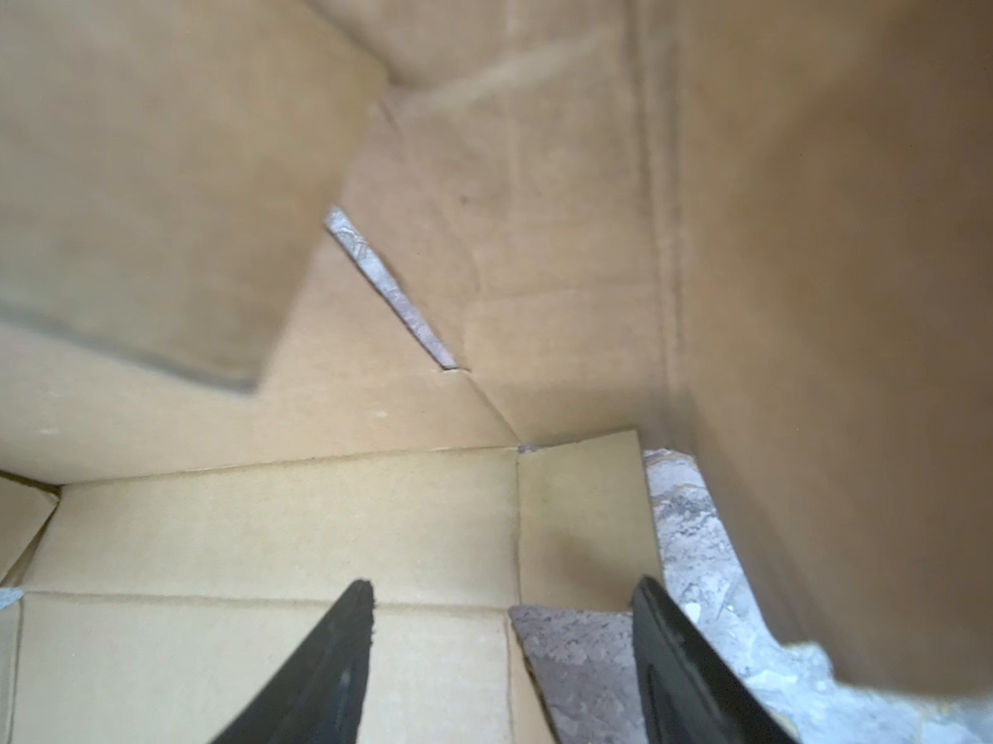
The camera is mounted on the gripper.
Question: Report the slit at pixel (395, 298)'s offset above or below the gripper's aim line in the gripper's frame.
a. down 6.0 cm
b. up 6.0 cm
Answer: b

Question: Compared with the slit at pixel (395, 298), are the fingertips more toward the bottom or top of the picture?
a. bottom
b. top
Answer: a

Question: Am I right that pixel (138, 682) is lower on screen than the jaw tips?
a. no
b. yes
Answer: b

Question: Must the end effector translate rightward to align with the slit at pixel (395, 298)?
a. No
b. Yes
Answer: a

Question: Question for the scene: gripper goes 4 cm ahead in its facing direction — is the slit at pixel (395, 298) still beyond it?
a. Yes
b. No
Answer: b

